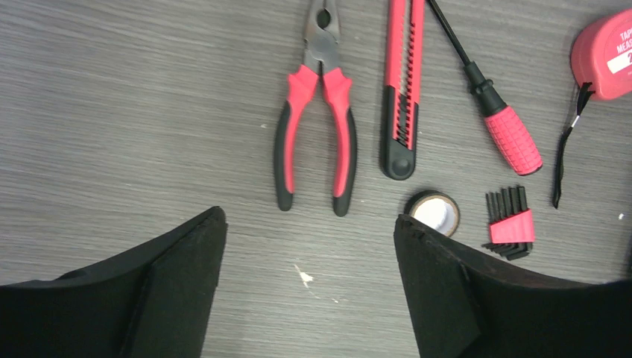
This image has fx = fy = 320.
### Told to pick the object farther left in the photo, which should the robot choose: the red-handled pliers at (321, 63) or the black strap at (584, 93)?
the red-handled pliers

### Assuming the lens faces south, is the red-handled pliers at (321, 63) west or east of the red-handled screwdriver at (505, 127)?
east

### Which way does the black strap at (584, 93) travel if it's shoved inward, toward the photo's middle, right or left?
left

